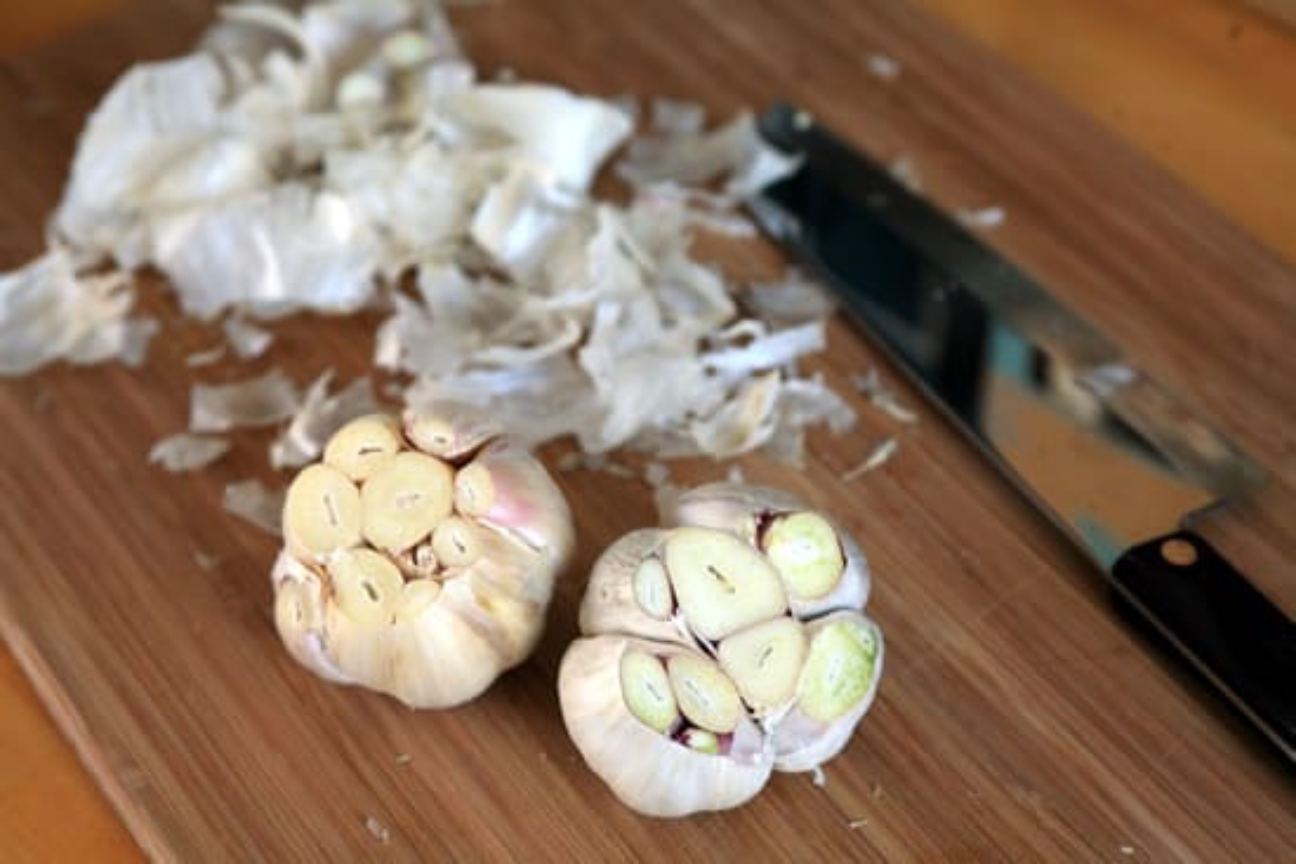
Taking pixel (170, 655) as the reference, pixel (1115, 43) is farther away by 13.2 centimeters.
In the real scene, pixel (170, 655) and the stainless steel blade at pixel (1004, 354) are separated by 17.4 centimeters, point to point.
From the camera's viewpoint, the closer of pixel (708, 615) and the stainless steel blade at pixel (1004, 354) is pixel (708, 615).
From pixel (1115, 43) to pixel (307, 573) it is 26.1 centimeters.
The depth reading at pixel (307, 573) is 39.6 centimeters.
